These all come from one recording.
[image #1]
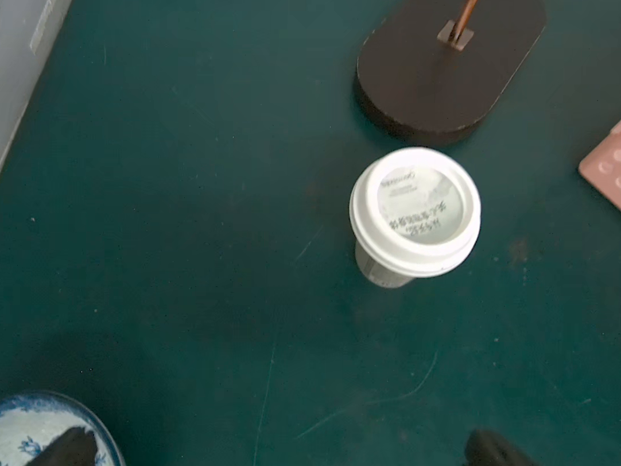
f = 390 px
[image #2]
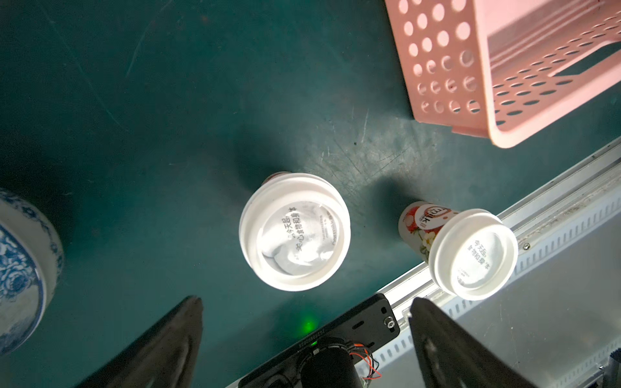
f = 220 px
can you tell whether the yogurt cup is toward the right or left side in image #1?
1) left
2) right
2)

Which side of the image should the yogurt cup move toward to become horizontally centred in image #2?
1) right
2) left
2)

